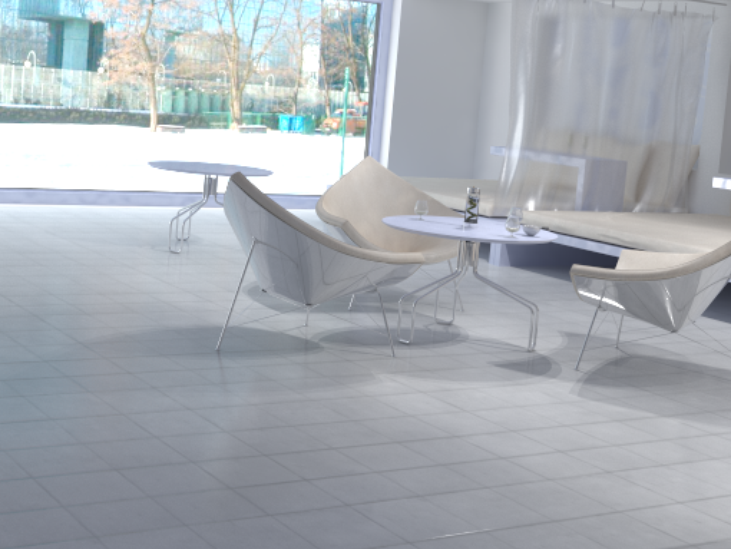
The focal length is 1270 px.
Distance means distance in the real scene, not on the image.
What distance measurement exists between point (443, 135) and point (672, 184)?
2761mm

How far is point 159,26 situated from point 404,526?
924 centimetres

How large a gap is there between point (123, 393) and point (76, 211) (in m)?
5.37

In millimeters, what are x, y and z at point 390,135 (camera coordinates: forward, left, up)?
(11515, -227, 1264)

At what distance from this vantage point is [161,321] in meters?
5.85

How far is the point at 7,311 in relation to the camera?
5.75 m

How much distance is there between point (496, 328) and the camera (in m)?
6.44

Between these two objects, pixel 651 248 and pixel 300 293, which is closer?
pixel 300 293

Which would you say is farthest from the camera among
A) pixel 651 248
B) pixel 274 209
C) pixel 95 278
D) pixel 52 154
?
pixel 52 154

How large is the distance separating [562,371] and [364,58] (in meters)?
8.24

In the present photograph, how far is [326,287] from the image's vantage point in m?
5.35

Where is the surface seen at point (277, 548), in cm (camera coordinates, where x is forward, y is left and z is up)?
(324, 22, -68)

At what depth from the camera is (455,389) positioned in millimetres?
5093

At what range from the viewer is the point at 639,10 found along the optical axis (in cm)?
912

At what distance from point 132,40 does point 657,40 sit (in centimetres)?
506

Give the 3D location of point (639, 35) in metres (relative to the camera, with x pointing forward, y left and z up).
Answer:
(9.16, -1.97, 1.72)

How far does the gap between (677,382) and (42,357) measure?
8.81ft

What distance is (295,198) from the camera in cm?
1123

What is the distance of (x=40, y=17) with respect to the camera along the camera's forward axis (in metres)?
11.3

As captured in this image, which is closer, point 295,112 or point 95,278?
point 95,278

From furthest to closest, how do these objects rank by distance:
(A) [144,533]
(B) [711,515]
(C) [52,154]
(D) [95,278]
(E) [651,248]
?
(C) [52,154]
(E) [651,248]
(D) [95,278]
(B) [711,515]
(A) [144,533]

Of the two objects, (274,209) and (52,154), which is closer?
(274,209)

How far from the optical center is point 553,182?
29.3 feet
